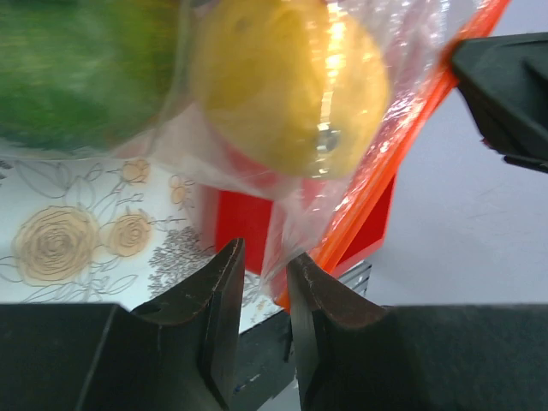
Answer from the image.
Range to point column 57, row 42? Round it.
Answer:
approximately 9 centimeters
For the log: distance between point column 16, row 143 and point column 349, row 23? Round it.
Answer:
approximately 10 centimeters
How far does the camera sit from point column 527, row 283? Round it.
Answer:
approximately 62 centimeters
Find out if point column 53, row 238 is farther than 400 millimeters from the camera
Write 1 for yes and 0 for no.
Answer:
0
